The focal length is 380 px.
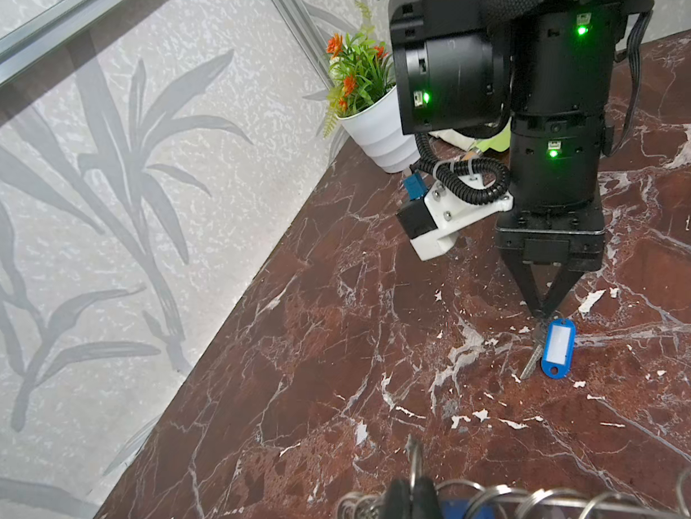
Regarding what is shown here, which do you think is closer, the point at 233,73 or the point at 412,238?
the point at 412,238

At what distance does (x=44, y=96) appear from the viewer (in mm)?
579

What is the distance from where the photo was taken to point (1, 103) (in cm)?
55.3

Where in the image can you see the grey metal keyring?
[634, 513]

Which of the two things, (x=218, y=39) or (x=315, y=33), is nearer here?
(x=218, y=39)

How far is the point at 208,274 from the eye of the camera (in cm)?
70.4

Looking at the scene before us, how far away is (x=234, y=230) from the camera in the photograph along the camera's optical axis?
0.736 m

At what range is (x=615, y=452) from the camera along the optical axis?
224mm

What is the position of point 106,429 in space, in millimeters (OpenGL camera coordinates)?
(-333, -230, -601)

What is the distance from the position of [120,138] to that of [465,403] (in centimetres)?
59.7

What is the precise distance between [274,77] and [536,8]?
0.686 metres

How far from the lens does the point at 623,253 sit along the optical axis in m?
0.306

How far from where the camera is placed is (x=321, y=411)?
415 millimetres

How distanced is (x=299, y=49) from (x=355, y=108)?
0.334 m

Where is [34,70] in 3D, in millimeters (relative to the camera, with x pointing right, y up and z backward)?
(-381, 220, -574)

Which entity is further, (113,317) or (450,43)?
(113,317)

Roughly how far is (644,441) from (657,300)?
0.108m

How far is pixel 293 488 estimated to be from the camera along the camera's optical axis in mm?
377
